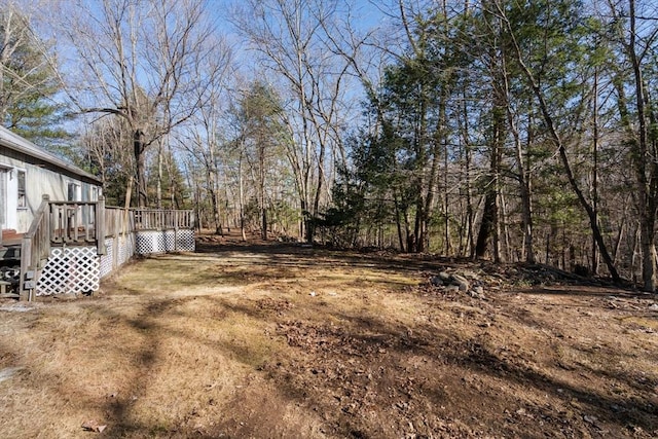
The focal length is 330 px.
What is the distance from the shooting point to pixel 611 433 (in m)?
2.66

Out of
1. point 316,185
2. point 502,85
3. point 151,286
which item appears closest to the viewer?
point 151,286

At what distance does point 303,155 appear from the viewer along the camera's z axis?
22.5 metres

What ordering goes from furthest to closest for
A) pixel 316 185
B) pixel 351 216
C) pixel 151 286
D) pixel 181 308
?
1. pixel 316 185
2. pixel 351 216
3. pixel 151 286
4. pixel 181 308

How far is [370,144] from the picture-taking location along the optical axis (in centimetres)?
1330

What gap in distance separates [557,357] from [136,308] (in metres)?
5.82

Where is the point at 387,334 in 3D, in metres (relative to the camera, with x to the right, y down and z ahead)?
(0.79, 1.57, 4.52)

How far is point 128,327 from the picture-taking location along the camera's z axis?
447cm

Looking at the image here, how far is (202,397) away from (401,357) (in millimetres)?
2184

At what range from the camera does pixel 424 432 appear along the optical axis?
2.68 meters

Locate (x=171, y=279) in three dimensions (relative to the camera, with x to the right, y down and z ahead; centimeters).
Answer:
(-365, 138, 766)

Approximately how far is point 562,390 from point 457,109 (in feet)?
30.4

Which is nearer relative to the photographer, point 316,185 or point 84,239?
point 84,239

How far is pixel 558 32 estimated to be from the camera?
788 cm

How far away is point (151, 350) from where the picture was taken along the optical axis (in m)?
3.88

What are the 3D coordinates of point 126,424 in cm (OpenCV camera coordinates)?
(-165, 167, 271)

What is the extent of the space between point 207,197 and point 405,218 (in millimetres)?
24124

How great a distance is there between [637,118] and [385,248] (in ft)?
31.4

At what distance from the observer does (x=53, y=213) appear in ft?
19.0

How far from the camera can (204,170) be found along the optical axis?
1144 inches

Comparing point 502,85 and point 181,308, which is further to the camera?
point 502,85

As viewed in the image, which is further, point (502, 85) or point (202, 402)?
point (502, 85)

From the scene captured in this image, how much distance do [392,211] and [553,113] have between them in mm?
6612
